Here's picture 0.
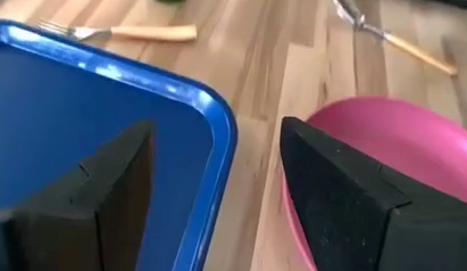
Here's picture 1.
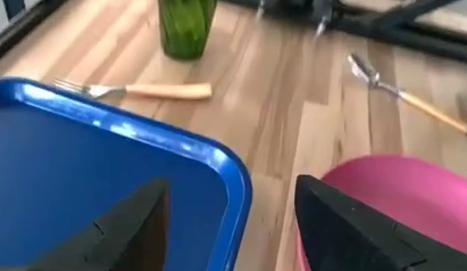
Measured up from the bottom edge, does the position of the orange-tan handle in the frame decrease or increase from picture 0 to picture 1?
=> decrease
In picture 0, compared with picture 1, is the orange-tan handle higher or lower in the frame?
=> higher
